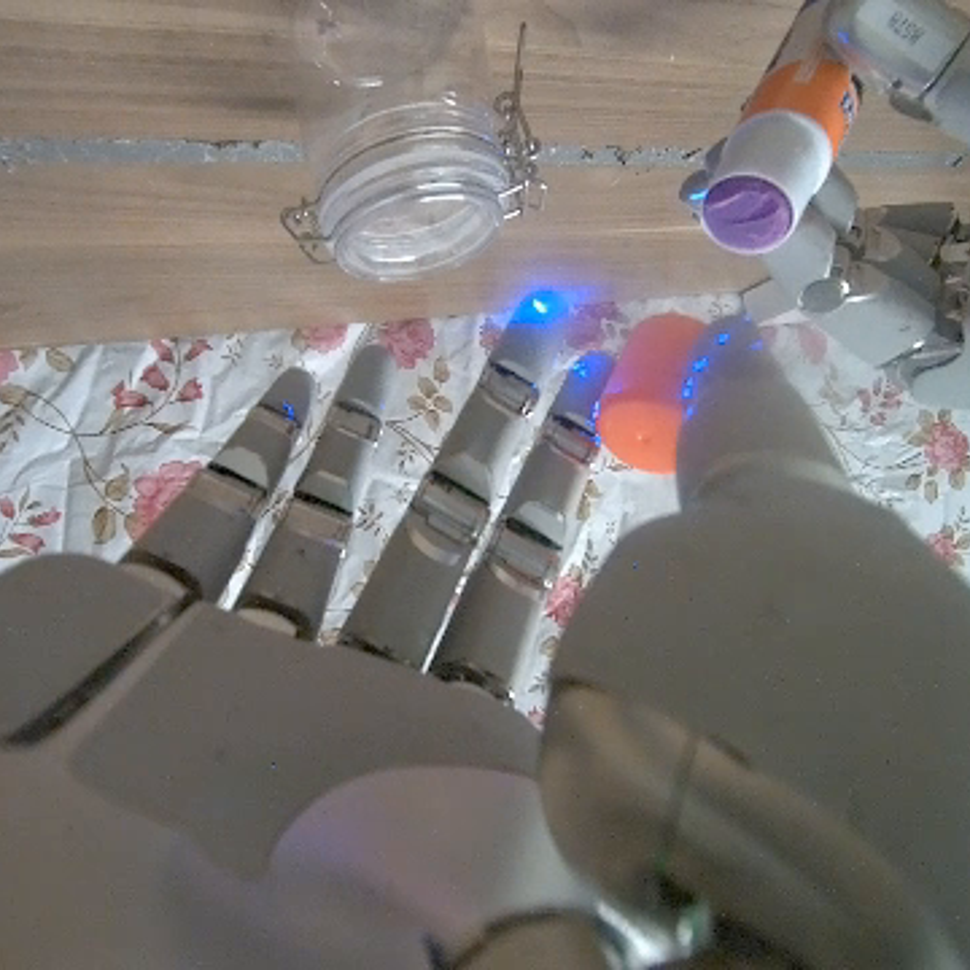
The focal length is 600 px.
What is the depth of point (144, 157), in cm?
29.6
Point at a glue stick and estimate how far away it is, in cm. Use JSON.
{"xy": [798, 111], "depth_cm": 15.9}
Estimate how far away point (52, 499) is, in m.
0.501
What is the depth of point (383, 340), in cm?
60.2
